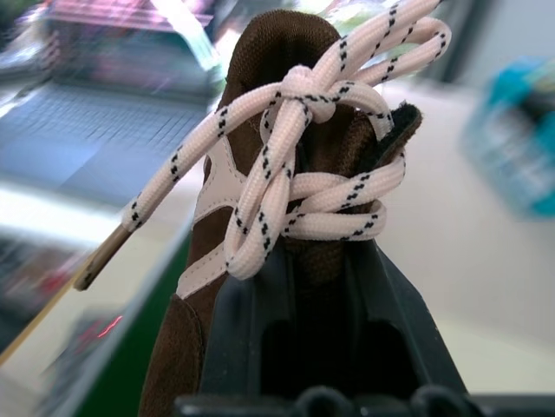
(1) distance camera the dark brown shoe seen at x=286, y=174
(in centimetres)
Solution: 6.4
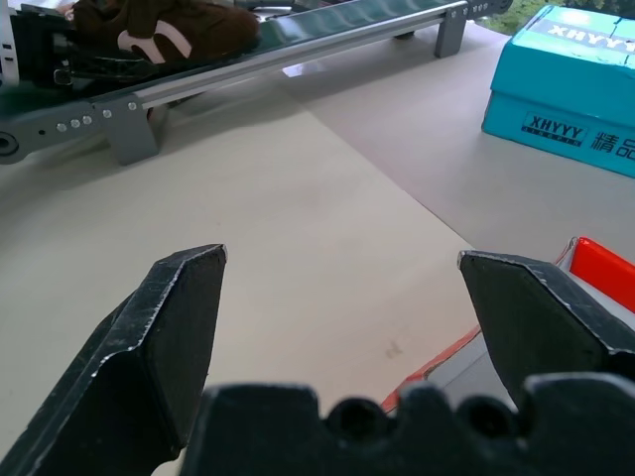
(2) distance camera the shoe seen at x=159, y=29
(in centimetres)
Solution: 32.3
